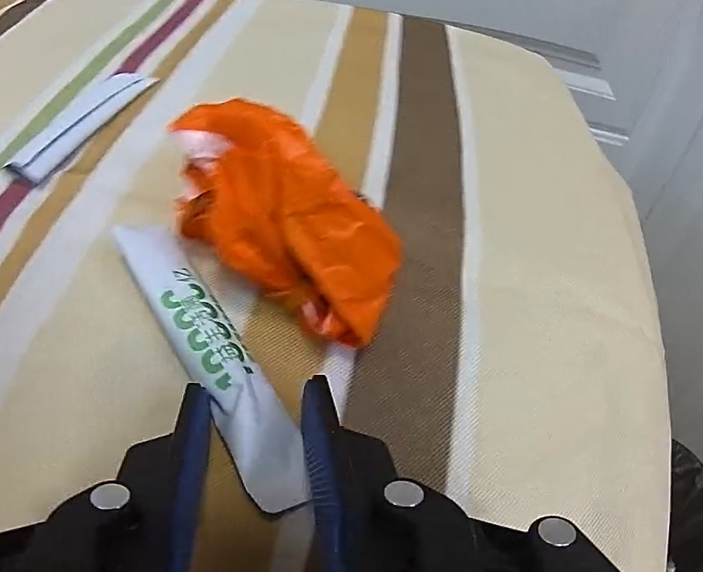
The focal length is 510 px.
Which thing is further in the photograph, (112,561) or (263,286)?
(263,286)

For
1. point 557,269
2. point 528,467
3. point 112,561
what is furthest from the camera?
point 557,269

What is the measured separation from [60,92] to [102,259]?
0.12 meters

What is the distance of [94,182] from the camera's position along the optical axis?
16.8 cm

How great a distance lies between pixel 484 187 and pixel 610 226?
59 mm

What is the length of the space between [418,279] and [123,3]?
28.0 centimetres

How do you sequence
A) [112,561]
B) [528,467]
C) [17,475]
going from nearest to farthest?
[112,561] < [17,475] < [528,467]

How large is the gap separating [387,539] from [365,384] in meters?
0.06

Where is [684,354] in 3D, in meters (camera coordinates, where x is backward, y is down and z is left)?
(-0.507, 0.081, -0.402)

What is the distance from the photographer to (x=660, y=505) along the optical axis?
12.4 centimetres

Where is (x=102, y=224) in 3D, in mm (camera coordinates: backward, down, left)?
(-156, -21, 84)

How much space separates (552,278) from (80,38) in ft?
0.91

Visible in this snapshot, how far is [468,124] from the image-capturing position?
22.3 centimetres

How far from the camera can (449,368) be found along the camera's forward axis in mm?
142

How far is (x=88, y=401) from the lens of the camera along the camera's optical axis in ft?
0.39

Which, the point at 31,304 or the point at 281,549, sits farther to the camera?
the point at 31,304

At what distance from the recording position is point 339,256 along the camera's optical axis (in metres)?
0.12

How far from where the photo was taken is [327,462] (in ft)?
0.30

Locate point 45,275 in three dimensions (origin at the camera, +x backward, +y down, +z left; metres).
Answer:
(-0.140, -0.003, 0.096)

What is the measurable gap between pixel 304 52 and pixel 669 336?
54.6 centimetres

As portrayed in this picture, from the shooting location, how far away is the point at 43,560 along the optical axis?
0.06 metres

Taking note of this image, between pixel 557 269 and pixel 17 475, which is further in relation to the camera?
pixel 557 269

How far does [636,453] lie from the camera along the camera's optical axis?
133mm
